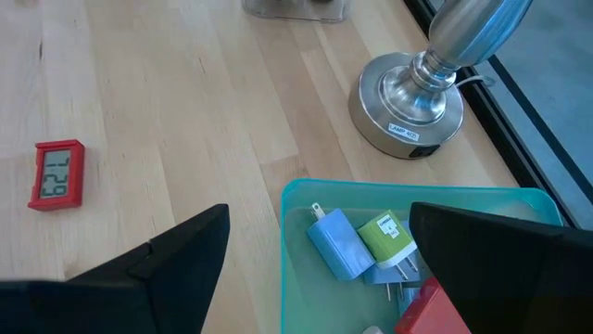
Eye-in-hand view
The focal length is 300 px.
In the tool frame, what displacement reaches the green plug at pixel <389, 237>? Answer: 6.6 centimetres to the right, 8.5 centimetres down, 11.5 centimetres forward
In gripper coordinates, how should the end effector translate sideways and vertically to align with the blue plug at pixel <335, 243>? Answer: 2.3 centimetres to the right, 9.4 centimetres down
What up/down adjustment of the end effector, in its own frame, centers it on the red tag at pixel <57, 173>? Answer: 4.7 centimetres down
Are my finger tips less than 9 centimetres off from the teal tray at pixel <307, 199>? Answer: nope
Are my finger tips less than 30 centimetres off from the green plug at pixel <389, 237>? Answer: yep
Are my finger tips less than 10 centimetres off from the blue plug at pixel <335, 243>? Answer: nope
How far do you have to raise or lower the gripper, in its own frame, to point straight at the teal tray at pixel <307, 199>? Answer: 7.7 centimetres down
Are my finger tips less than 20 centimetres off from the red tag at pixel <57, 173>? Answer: nope
